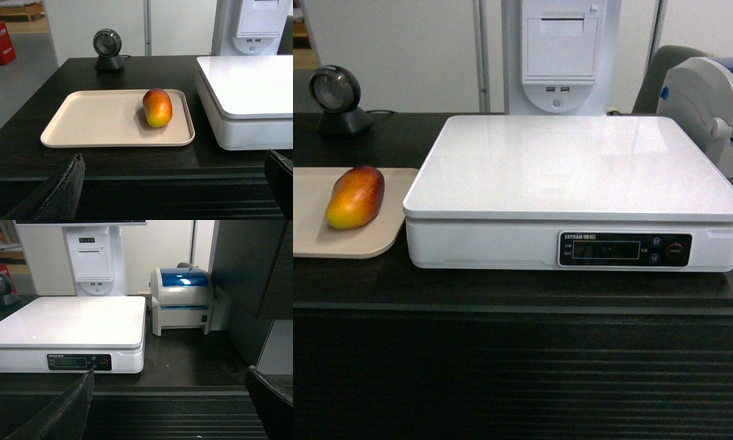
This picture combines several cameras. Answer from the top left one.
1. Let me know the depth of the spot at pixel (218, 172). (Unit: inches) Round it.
15 in
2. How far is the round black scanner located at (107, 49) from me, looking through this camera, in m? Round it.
0.73 m
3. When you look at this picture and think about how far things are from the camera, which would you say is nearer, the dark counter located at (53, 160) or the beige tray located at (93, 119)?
the dark counter
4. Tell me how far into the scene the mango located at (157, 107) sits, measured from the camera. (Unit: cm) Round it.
45 cm
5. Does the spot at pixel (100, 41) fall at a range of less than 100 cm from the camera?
yes
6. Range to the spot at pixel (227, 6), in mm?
595 mm
